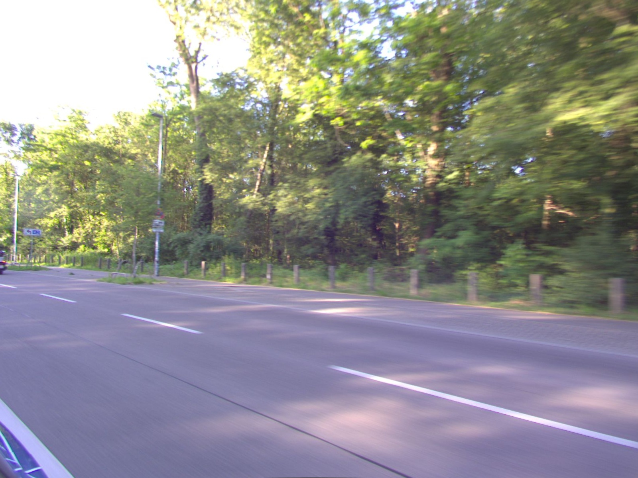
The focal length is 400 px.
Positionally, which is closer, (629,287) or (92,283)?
(629,287)

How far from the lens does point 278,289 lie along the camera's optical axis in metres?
15.6

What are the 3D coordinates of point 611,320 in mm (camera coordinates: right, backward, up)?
(6311, -8620, -1698)

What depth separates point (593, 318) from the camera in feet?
29.3

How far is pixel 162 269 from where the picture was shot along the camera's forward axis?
79.2 feet

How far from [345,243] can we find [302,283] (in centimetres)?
624

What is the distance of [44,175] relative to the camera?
4612 cm

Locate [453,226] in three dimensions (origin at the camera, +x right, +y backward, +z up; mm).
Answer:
(5265, -15590, 485)

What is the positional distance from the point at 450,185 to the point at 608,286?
825 centimetres

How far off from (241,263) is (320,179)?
572cm

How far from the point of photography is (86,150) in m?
43.5

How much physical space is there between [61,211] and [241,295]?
122 ft

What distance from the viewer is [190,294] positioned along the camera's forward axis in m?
13.0

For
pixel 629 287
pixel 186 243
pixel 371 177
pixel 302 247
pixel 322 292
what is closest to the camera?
pixel 629 287

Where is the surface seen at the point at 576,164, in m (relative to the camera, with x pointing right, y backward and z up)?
(7.76, -12.03, 2.18)

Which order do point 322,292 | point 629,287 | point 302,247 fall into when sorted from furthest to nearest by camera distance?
point 302,247 → point 322,292 → point 629,287

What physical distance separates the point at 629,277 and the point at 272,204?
1938 cm

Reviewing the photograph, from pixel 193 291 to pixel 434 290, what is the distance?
8178mm

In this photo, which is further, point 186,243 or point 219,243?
point 186,243

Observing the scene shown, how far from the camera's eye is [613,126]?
351 inches

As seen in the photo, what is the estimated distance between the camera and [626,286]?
1117cm

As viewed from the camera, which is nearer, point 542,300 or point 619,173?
point 542,300

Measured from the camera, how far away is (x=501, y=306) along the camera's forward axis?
10.5 m
